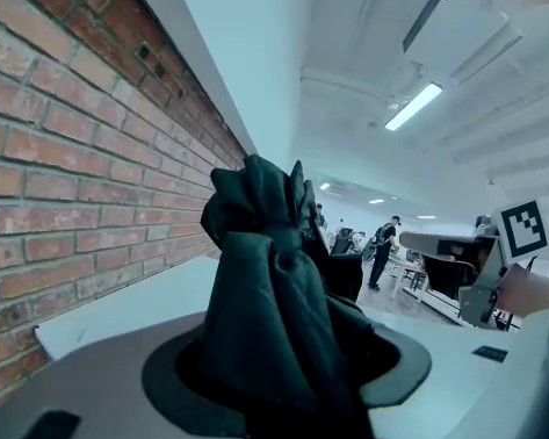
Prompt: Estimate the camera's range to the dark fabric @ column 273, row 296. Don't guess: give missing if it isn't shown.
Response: ~0.08 m.

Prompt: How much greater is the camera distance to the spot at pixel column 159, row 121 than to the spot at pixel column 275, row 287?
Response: ~0.33 m.

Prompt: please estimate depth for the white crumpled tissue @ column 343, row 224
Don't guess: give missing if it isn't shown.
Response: missing

